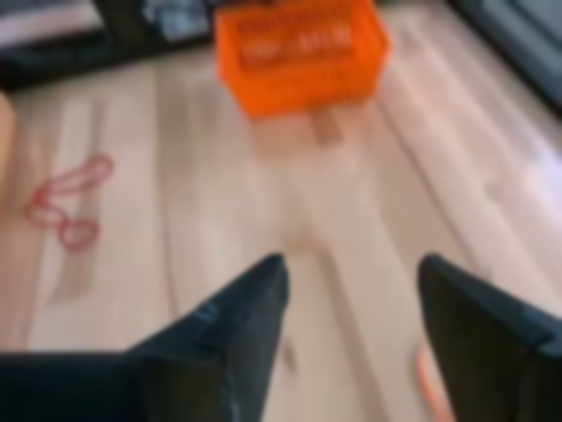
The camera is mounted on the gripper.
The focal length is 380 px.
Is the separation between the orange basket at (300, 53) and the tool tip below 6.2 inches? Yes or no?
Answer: No.
